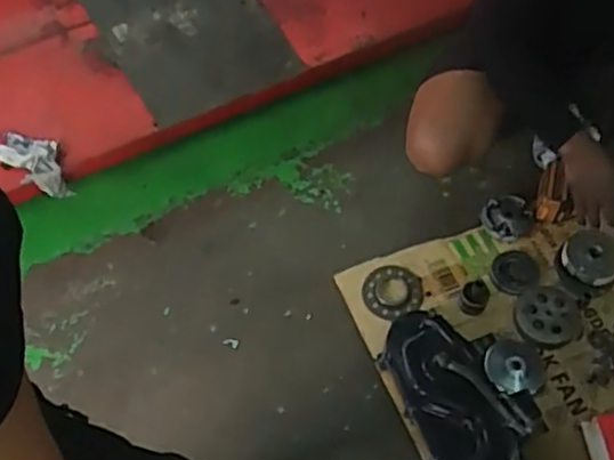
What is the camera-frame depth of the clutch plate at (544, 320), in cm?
133.8
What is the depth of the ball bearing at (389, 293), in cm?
139.1
